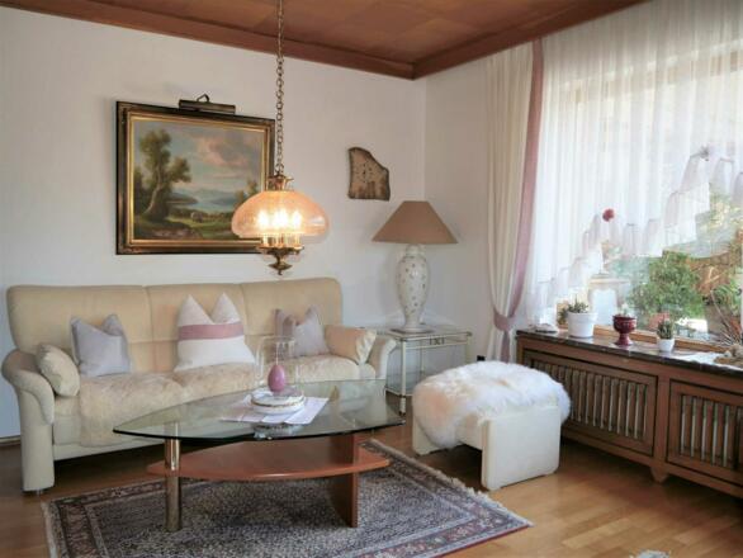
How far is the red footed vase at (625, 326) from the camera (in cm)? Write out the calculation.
Edges: (625, 309), (625, 347)
Actual size ≈ 19.7 cm
Apparent size = 347 - 309 = 38 px
Focal length ≈ 600 px
Depth = focal length · actual size / apparent size = 600 · 19.7 / 38 = 311.1 cm
